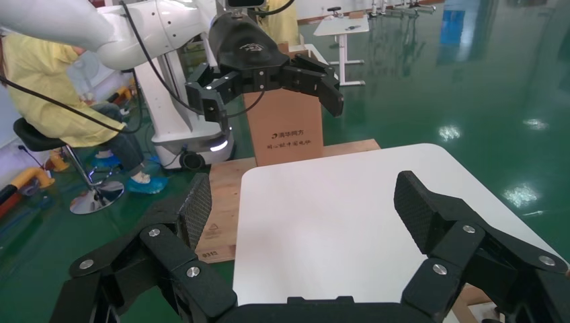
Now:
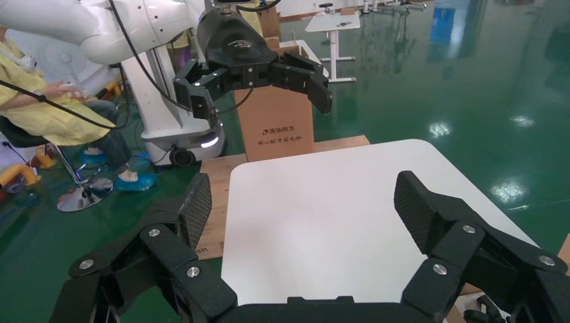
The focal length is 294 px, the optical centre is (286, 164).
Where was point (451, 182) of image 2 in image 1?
[463, 186]
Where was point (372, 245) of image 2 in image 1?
[382, 250]
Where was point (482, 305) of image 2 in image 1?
[501, 314]
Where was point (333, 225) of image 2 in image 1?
[342, 229]
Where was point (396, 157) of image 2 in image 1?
[407, 161]
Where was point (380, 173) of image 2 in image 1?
[390, 177]
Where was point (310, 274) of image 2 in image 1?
[320, 279]
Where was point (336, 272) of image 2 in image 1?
[346, 277]
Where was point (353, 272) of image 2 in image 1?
[363, 277]
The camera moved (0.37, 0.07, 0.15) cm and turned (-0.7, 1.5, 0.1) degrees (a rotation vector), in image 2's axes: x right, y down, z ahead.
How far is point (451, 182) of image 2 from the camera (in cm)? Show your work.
Same point in image 1: (463, 186)
Lens distortion: small
With the camera's turn undone = (463, 186) rotated by (0.7, -1.5, -0.1) degrees = (453, 182)
Parallax in x = 453 - 451 = 2 px, too small to triangulate
Depth by eye: about 70.3 cm
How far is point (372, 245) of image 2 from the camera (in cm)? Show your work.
Same point in image 1: (382, 250)
Lens distortion: small
With the camera's turn undone = (382, 250) rotated by (0.7, -1.5, -0.1) degrees = (373, 245)
Parallax in x = 373 - 372 = 1 px, too small to triangulate
Depth by eye: about 57.0 cm
